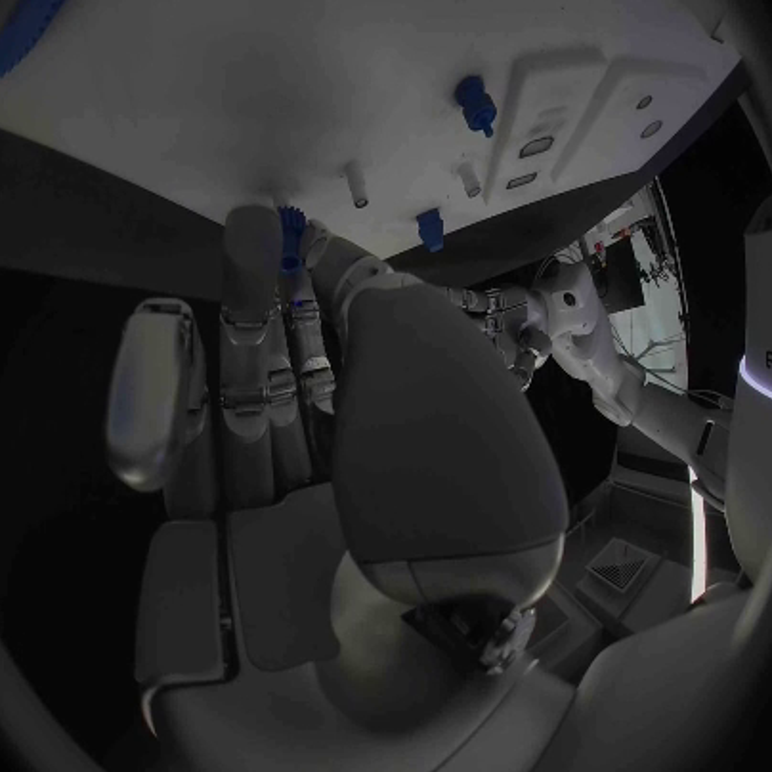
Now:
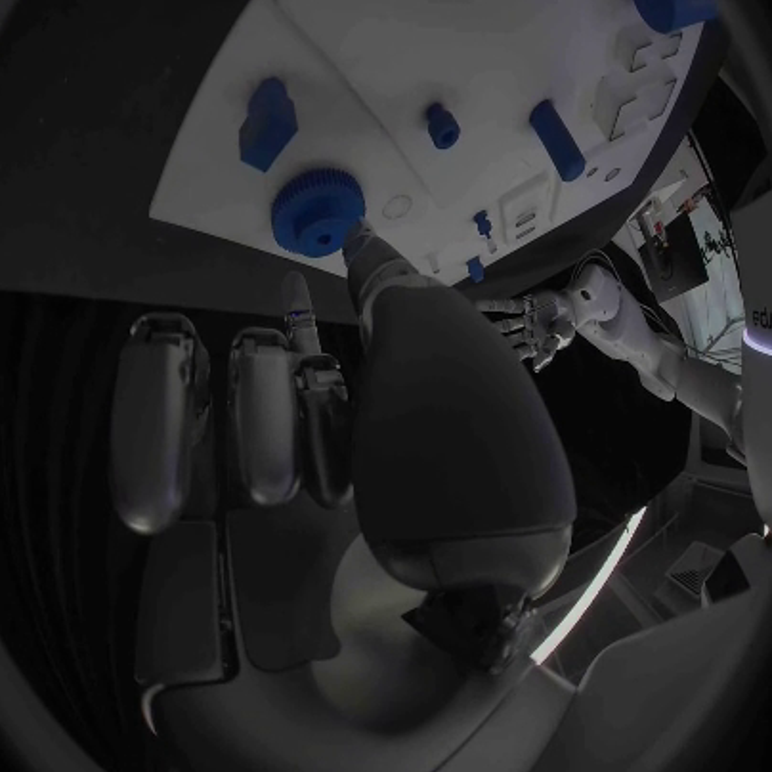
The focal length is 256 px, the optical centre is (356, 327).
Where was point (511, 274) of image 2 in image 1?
[464, 259]
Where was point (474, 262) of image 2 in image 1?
[430, 216]
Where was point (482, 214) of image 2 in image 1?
[477, 85]
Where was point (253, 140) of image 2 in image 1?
moved
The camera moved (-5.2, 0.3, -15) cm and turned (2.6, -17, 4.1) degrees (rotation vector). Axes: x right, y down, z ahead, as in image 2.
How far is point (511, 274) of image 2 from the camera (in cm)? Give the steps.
Same point in image 1: (464, 259)
Lens distortion: too large to triangulate
Estimated depth ≈ 45.7 cm
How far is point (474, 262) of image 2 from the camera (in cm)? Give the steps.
Same point in image 1: (430, 216)
Lens distortion: too large to triangulate
Estimated depth ≈ 31.6 cm
